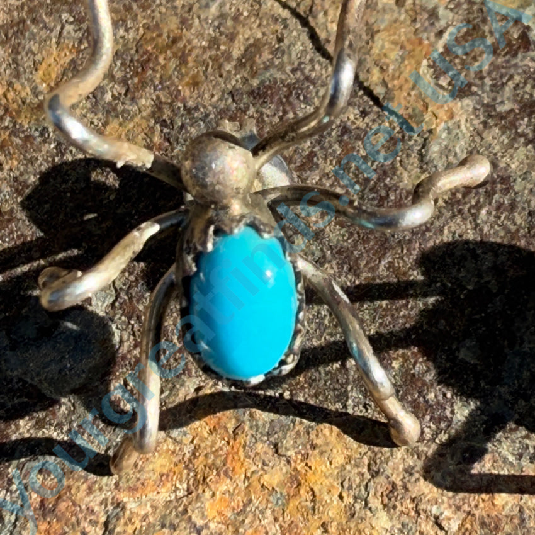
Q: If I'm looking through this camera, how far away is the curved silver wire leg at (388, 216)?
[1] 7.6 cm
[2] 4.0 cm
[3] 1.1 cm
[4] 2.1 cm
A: 1
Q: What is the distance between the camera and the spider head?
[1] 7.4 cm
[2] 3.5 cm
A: 1
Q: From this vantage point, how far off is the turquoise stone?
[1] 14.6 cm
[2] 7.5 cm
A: 2
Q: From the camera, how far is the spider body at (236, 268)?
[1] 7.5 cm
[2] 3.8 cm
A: 1
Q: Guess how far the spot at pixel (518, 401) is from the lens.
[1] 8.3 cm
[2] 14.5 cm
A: 1
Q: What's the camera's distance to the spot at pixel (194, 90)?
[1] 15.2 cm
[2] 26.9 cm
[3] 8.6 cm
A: 3
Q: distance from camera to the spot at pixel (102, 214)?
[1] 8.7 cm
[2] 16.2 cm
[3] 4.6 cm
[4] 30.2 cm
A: 1
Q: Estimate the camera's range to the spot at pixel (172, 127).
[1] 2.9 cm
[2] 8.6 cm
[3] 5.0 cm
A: 2
